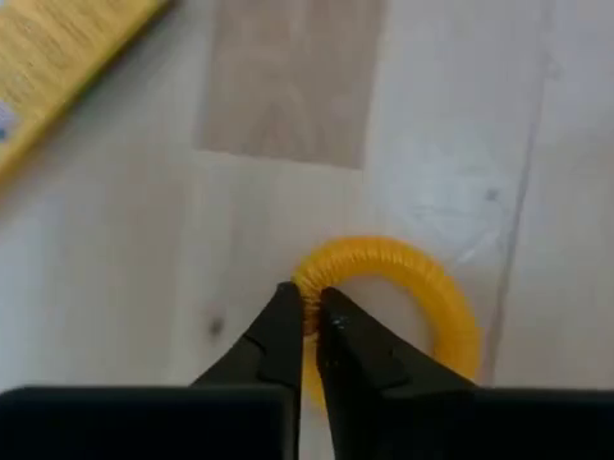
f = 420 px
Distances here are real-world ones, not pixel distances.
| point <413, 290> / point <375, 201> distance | 1.0 in |
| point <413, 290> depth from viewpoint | 4.5 in |
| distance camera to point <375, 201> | 4.5 in |
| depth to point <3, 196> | 4.4 in |
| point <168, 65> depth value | 4.4 in |
